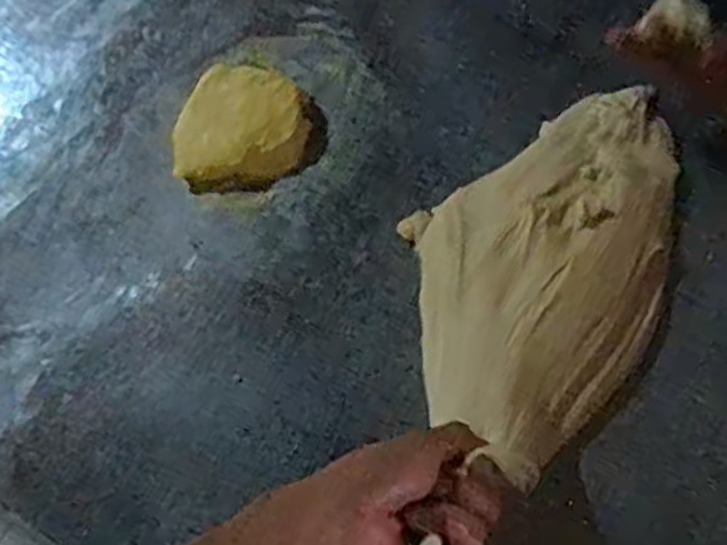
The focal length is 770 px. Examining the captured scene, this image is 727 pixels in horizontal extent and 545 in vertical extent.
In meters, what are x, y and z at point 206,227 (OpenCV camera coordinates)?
(-0.114, -0.033, 0.565)

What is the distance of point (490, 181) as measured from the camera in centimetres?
54.6

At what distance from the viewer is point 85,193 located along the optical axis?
1.869 feet

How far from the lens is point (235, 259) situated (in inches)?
21.86

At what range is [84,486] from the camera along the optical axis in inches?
20.53

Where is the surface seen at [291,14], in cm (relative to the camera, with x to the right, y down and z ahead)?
(-5.8, -20.9, 62.5)

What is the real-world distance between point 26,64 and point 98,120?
7.2 centimetres

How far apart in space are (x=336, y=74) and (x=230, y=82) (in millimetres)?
85

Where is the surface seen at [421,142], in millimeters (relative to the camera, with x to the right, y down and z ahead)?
(46, -101, 597)

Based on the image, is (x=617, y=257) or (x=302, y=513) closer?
(x=302, y=513)

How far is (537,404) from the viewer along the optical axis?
501 millimetres

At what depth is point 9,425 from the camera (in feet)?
1.74

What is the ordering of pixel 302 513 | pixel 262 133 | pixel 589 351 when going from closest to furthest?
pixel 302 513 → pixel 589 351 → pixel 262 133

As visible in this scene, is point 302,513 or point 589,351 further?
point 589,351

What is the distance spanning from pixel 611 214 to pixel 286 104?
0.25 meters

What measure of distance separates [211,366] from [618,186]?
315mm

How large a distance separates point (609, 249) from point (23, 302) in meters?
0.41

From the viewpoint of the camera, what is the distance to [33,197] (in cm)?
56.8

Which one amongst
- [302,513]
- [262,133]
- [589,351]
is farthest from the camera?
[262,133]

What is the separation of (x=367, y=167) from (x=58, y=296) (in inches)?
9.46

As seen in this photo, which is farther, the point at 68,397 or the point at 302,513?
the point at 68,397

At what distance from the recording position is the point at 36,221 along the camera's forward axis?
0.56m

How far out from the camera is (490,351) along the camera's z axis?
51.0 cm
